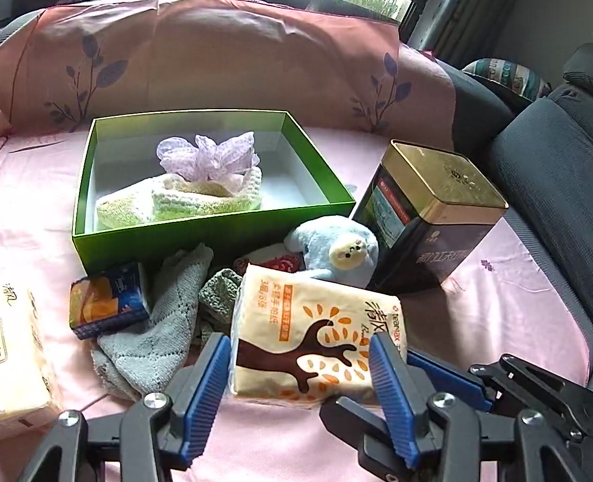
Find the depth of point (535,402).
0.097 metres, roughly.
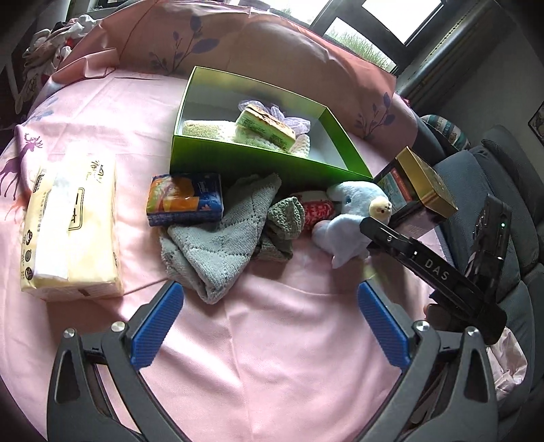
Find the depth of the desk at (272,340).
0.170 metres, roughly.
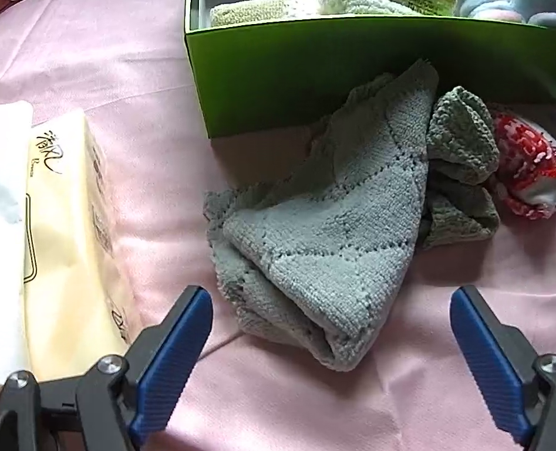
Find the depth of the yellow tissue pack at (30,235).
0.110 metres, roughly.
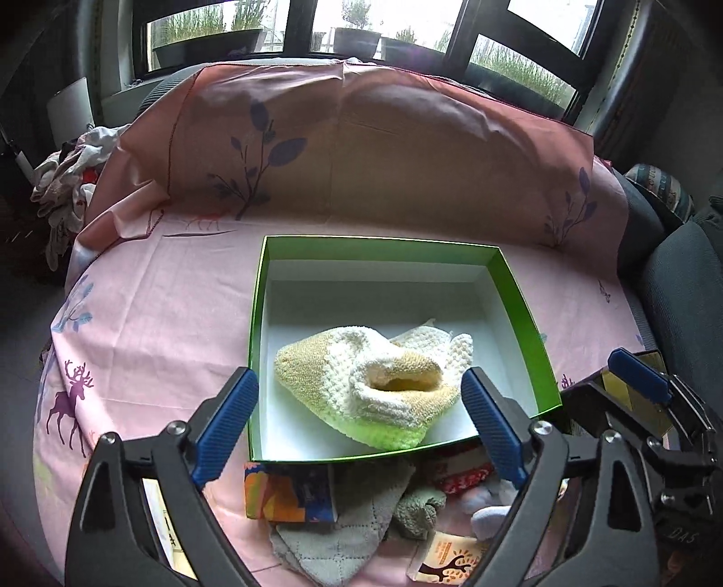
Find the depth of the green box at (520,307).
0.270 metres, roughly.
